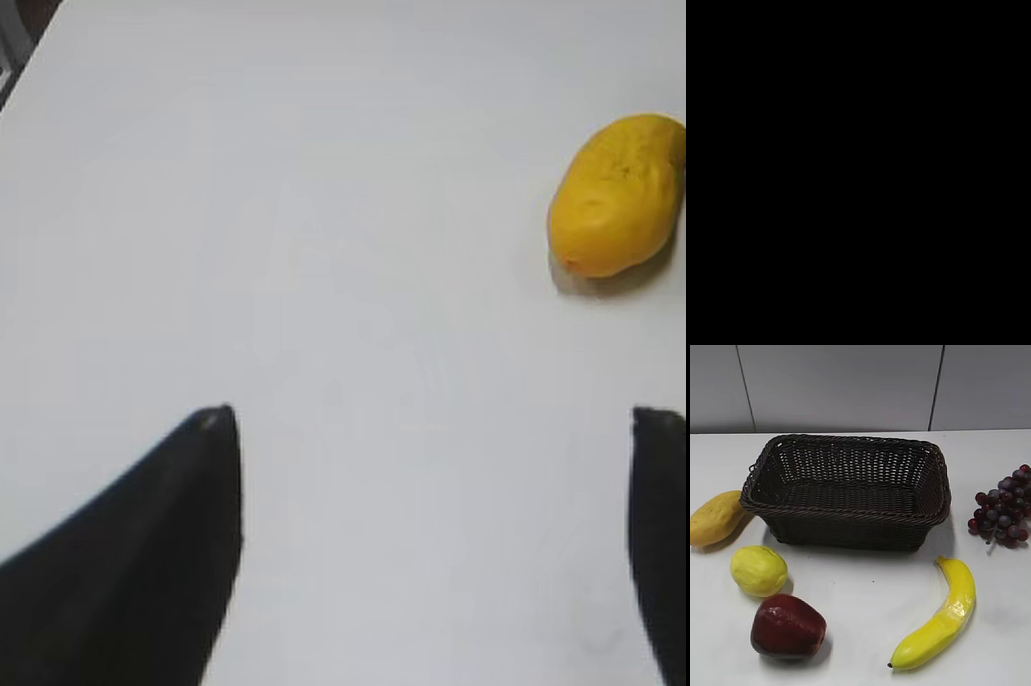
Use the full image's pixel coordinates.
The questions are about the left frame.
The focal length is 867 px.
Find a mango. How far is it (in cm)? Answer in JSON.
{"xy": [621, 191], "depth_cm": 44.6}
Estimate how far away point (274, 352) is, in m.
0.452
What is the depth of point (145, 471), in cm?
9.8
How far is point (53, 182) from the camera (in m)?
0.557
